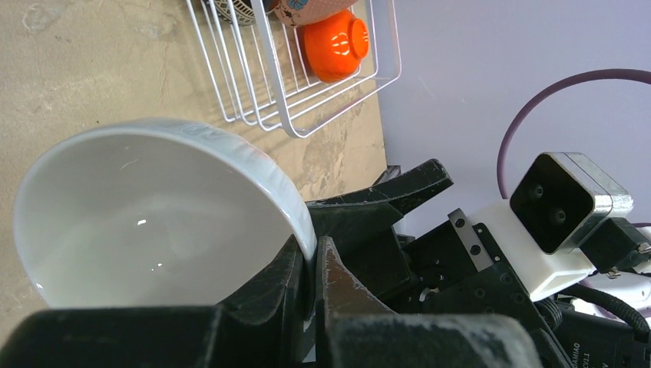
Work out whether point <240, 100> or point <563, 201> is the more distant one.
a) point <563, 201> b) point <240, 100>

b)

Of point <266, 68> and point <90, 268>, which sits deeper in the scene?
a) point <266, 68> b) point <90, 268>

a)

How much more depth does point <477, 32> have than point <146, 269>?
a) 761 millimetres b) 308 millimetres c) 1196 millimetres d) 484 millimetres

d)

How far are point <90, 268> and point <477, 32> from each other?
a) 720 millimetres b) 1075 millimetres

a)

